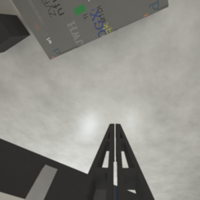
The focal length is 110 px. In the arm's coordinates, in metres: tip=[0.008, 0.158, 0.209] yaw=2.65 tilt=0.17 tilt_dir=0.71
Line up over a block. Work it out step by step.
Block: pixel (0, 34)
Where the gripper would land: (119, 73)
Error right in the image ≈ -0.190 m
Error up in the image ≈ 0.081 m
Image right, in the arm's axes = (cos(yaw), sin(yaw)) = (cos(2.65), sin(2.65)) = (-0.882, 0.472)
Image up, in the arm's axes = (-sin(yaw), cos(yaw)) = (-0.472, -0.882)
Move = error right · image right + error up · image up = -0.190 · (-0.882, 0.472) + 0.081 · (-0.472, -0.882) = (0.129, -0.161) m
Goal = tip + move = (0.008, 0.158) + (0.129, -0.161) = (0.137, -0.003) m
Distance to move = √(0.129² + (-0.161)²) = 0.206 m
Lined up before moving (within 0.02 m)? 0.206 ≥ 0.02, so no
